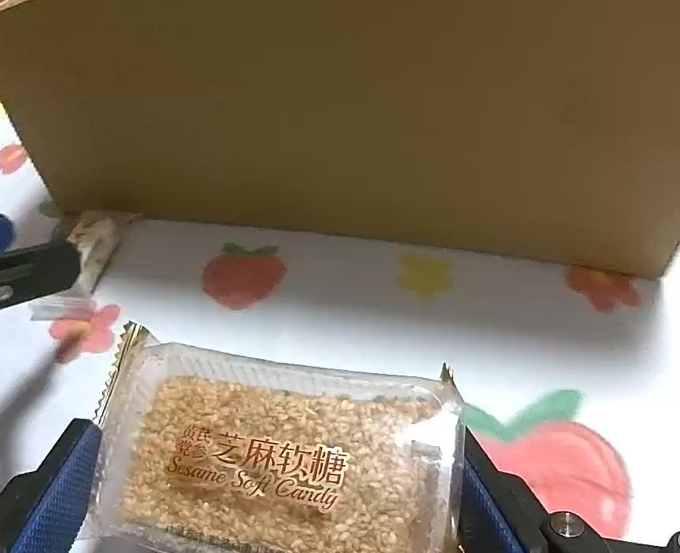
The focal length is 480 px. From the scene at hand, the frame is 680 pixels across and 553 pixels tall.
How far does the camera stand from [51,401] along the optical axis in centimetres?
15.7

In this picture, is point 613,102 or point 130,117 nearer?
point 613,102

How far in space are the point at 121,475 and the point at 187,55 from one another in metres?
0.135

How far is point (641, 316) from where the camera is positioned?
0.546 ft

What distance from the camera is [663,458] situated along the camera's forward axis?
0.420 feet

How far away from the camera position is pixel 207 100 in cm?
16.4

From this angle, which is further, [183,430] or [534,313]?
[534,313]

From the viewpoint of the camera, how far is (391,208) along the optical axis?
0.188m

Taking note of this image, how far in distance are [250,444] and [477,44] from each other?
0.124 metres

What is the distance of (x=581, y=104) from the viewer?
13.2 centimetres

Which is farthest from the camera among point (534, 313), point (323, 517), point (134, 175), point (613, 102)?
point (134, 175)

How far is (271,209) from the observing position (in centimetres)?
20.3

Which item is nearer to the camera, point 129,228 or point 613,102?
point 613,102

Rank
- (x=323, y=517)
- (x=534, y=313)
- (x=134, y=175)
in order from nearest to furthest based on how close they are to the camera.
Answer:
(x=323, y=517), (x=534, y=313), (x=134, y=175)

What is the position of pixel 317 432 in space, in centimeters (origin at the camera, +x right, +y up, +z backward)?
(-0.4, -3.3, -10.0)

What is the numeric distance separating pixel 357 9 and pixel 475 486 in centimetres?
12.7

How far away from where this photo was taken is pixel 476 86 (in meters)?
0.139

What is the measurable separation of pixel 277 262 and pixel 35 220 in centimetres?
15.7

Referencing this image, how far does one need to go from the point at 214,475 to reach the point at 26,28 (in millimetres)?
183

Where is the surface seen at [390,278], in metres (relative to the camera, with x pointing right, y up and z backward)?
(0.020, -0.001, -0.189)

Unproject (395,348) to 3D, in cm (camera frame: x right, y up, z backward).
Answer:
(2.0, -2.5, -16.7)

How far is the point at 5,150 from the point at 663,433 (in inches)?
17.69

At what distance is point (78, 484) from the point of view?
3.40 inches
